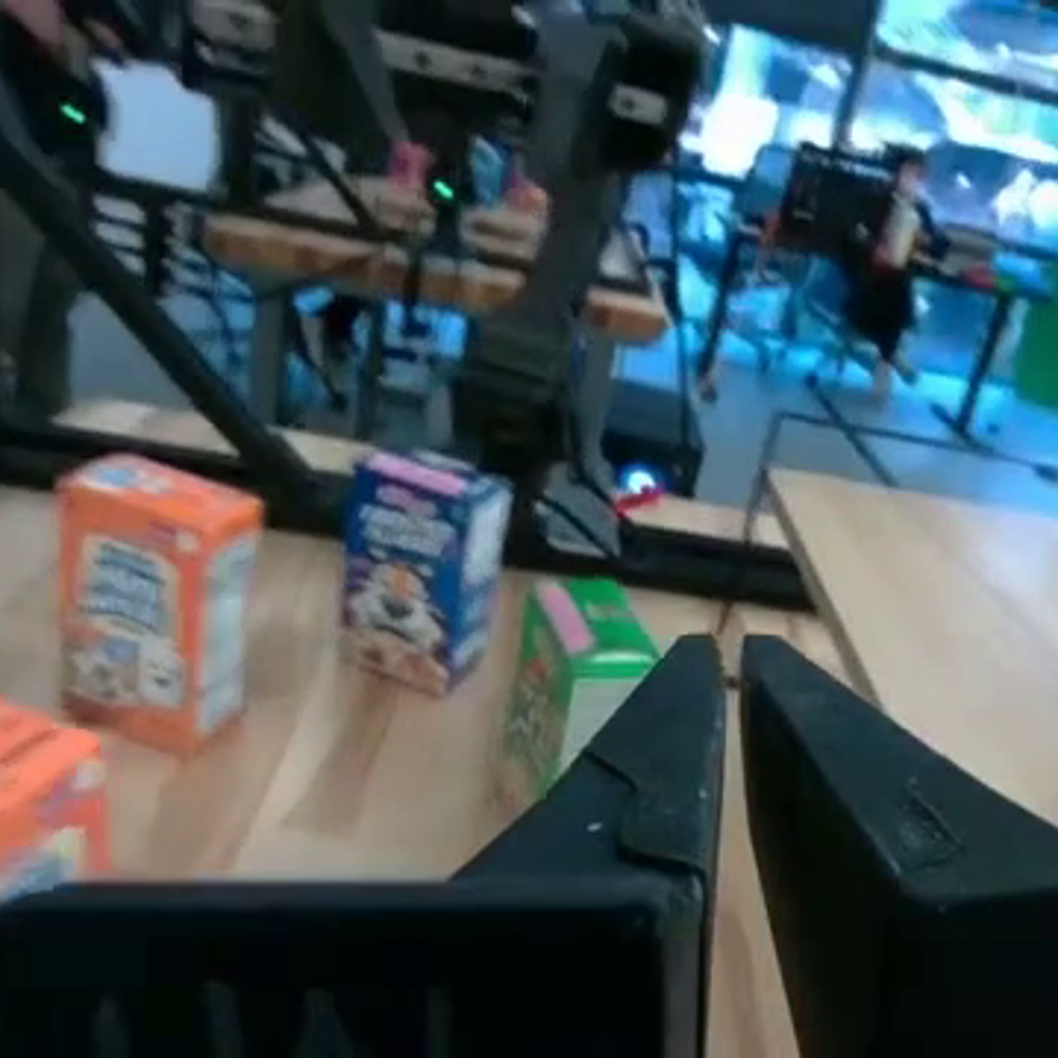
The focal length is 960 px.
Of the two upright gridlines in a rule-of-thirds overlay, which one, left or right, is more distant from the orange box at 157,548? right
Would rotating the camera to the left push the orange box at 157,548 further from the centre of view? no
